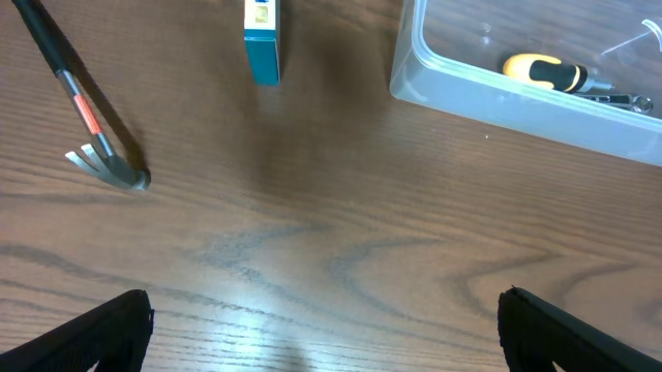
Question: Which vertical adjustment, up or down in the camera picture, aims the jaws straight at the screwdriver at pixel (x=541, y=70)?
Answer: up

Question: How far ahead of your fingertips is the screwdriver at pixel (x=541, y=70), counting only the way the gripper faces (m)? Digits only.
Answer: 0.24

Question: how far left-right is the screwdriver at pixel (x=541, y=70) relative to the hand
Give it in m. Digits only. Positive means right.
Answer: +0.18

